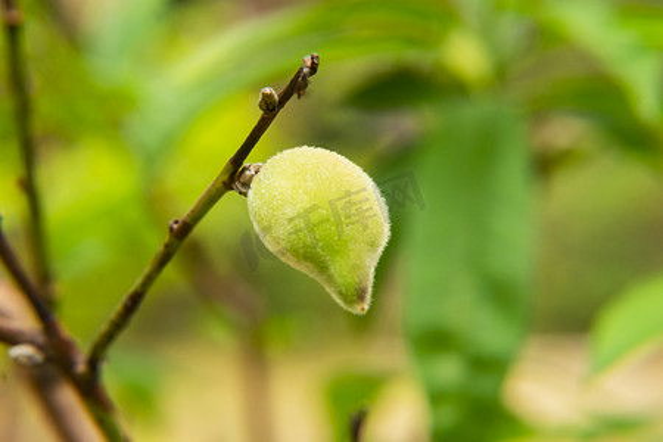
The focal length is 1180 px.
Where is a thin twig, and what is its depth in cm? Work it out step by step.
Position in the image: (195, 218)
Edges: (89, 369), (316, 56)
Span in pixels = √((316 − 89)² + (369 − 56)²) = 387 px
Real span ≈ 5.7 cm
Distance from the camera = focal length × real span ÷ span in pixels = 1180 × 5.7 ÷ 387 = 17.4 cm
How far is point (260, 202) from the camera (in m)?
0.171
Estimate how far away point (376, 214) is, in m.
0.178
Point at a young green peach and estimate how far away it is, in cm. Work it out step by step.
Position in the image: (321, 220)
Edges: (276, 155), (370, 302)
Span in pixels = √((370 − 276)² + (302 − 155)²) = 174 px
Real span ≈ 2.6 cm
Distance from the camera = focal length × real span ÷ span in pixels = 1180 × 2.6 ÷ 174 = 17.6 cm
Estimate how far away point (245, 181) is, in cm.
17.5
